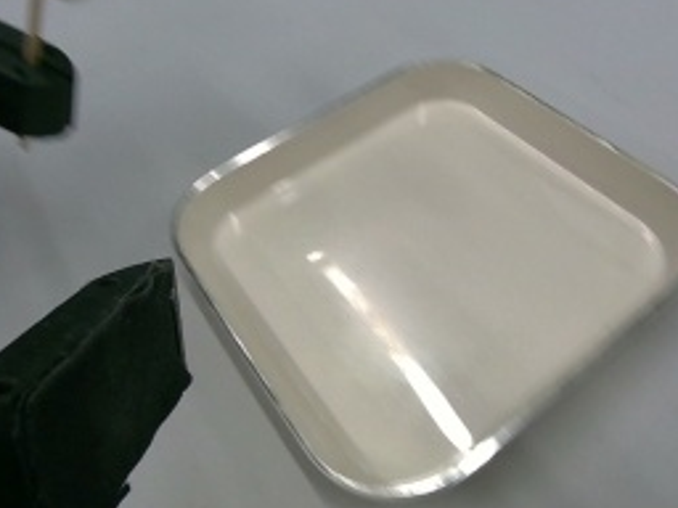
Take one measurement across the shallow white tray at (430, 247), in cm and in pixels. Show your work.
Physical span: about 15.0 cm
Opposite edges: (268, 390), (560, 117)
Span in the image = sqrt((560 - 268)^2 + (390 - 117)^2) = 400 px
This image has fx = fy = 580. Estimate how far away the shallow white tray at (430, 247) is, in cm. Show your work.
Depth = focal length * physical span / span in the image = 580 * 15.0 / 400 = 21.8 cm
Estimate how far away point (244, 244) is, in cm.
22.7
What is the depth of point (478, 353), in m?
0.186
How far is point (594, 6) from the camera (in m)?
0.307
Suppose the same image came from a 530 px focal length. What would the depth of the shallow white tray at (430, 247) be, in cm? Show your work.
Depth = focal length * physical span / span in the image = 530 * 15.0 / 400 = 19.9 cm
